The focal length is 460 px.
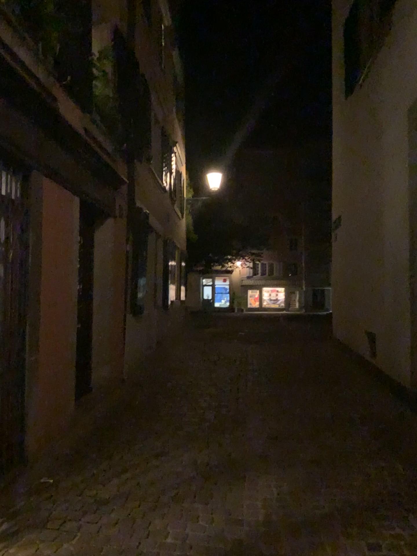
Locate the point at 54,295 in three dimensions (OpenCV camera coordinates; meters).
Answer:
(-1.22, 0.19, 3.69)

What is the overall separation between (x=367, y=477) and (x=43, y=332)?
8.39 ft

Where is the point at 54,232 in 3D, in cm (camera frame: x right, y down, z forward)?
(-122, -31, 368)

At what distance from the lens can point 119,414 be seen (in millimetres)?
4480

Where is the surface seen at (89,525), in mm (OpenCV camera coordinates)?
(-655, 1400, 2562)

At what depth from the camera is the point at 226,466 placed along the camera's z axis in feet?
11.0

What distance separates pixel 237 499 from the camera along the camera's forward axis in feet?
9.48

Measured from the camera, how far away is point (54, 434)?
370 centimetres

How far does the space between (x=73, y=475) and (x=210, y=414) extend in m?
1.71

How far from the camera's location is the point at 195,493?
2.96m

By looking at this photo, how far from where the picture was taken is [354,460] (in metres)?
3.44

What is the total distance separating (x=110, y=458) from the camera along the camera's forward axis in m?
3.46

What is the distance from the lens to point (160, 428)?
13.6ft

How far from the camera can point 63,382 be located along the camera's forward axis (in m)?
3.88

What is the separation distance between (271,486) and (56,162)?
114 inches
